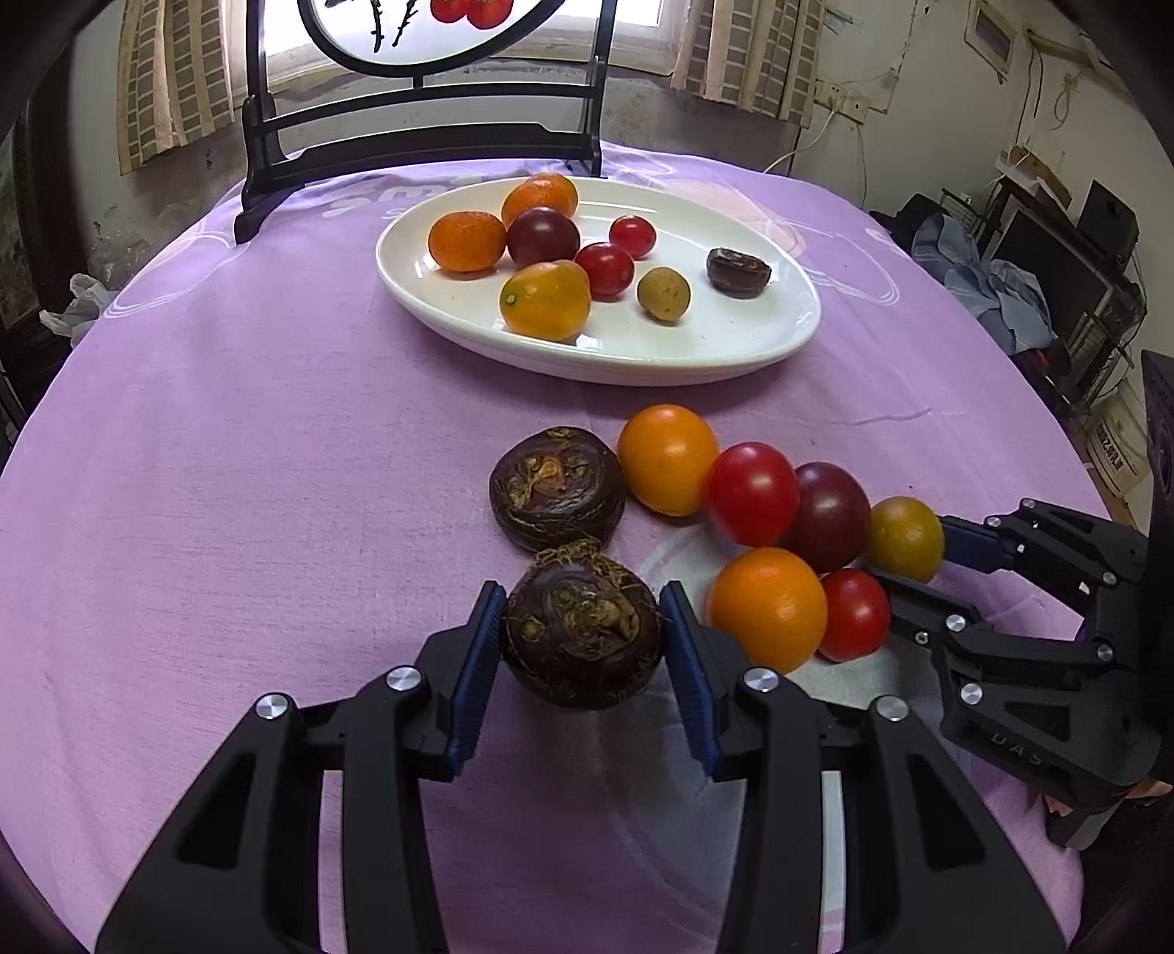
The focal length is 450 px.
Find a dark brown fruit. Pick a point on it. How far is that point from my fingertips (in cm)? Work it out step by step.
Where the fingertips would meet: at (579, 601), depth ≈ 13.1 cm
Dark brown fruit: at (580, 634), depth ≈ 10.1 cm
Ahead = object depth - fingertip depth = 10.1 - 13.1 = -3.0 cm
Right of the fingertips ≈ 0.0 cm
Down from the fingertips ≈ 0.0 cm
Distance = √(ahead² + right² + down²) = √((-3.0)² + 0.0² + 0.0²) = 3.0 cm
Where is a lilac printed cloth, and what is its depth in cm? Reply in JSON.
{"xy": [242, 494], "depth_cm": 14.1}
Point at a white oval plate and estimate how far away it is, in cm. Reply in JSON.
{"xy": [723, 336], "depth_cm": 22.4}
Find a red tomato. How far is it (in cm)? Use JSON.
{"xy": [752, 488], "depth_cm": 12.3}
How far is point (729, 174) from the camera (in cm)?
44.1
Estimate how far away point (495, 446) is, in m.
0.17
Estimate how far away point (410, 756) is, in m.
0.06
